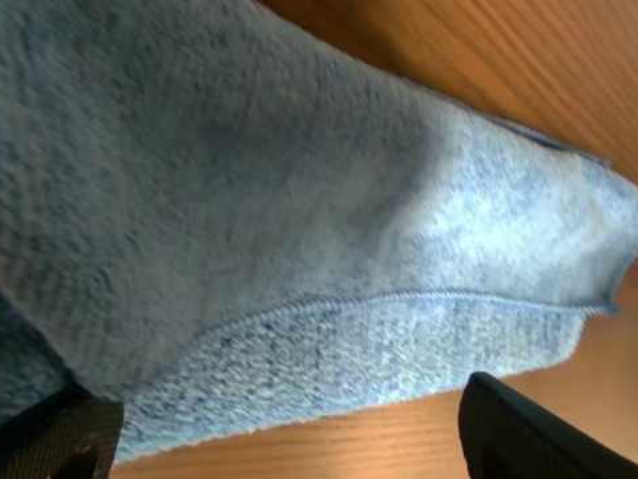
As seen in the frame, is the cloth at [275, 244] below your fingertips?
no
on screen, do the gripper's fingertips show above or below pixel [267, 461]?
above
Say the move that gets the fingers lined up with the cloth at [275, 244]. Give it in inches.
0.1 left, then 1.0 up
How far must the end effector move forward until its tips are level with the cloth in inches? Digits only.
1.0
